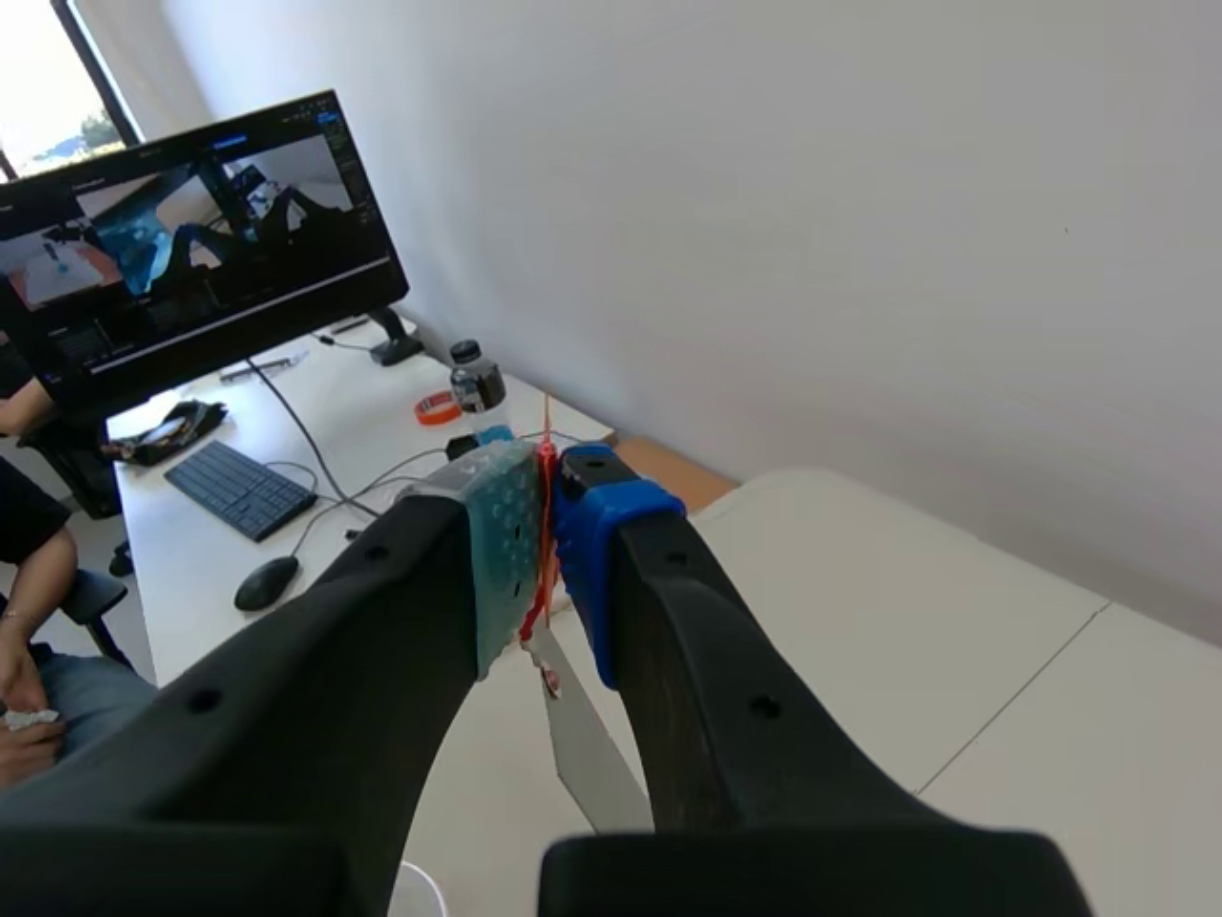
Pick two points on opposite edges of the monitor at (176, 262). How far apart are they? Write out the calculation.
Actual size ~ 36.1 cm
Opposite edges: (142, 146), (209, 372)
Size in pixels = sqrt((209 - 142)**2 + (372 - 146)**2) = 236 px
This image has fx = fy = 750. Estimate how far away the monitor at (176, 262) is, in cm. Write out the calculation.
Distance = focal length * actual size / size in pixels = 750 * 36.1 / 236 = 114.7 cm
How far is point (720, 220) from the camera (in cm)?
79.4
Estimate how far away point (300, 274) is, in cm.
129.8
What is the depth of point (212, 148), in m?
1.178
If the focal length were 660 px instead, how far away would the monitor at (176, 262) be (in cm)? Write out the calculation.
Distance = focal length * actual size / size in pixels = 660 * 36.1 / 236 = 101.0 cm
